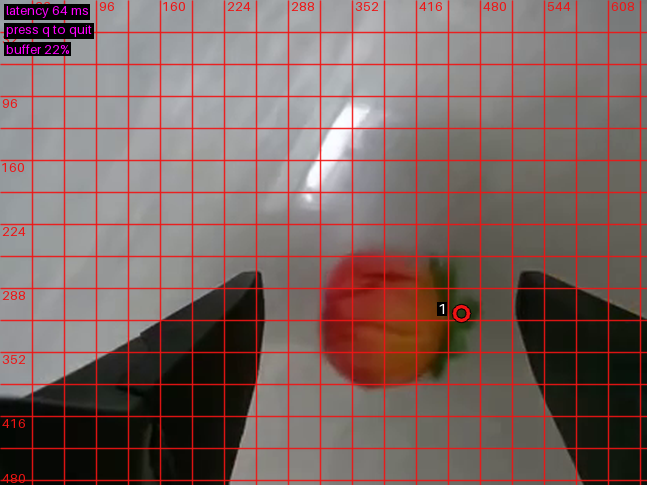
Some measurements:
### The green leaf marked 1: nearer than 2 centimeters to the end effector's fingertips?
no

